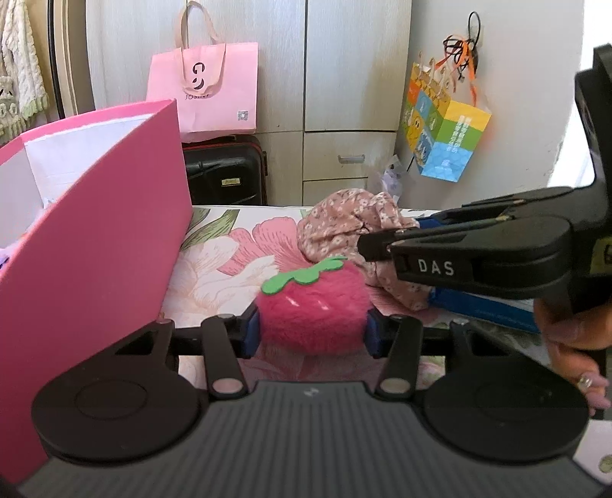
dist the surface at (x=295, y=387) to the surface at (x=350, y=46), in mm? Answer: Roughly 928 mm.
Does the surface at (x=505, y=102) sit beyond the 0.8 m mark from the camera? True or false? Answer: false
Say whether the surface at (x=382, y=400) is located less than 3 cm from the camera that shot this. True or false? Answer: false
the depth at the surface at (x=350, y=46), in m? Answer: About 0.737 m from the camera.
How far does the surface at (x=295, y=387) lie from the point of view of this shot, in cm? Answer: Maybe 5.8 cm.
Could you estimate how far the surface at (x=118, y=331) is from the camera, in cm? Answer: About 11.0 cm from the camera.
